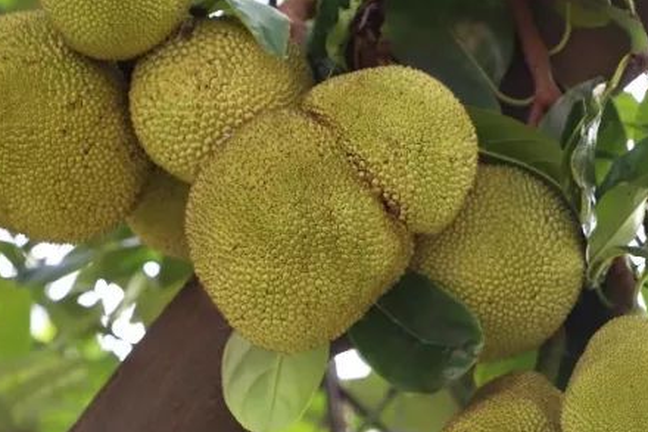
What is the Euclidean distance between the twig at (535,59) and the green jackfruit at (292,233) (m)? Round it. I get 0.38 m.
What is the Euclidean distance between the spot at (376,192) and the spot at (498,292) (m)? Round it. I get 0.16 m.
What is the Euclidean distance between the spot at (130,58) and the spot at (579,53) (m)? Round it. I get 0.46 m.
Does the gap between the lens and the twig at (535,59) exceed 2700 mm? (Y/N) N
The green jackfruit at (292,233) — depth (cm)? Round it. About 190 cm from the camera.
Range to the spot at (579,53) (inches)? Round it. It's roughly 85 in from the lens.
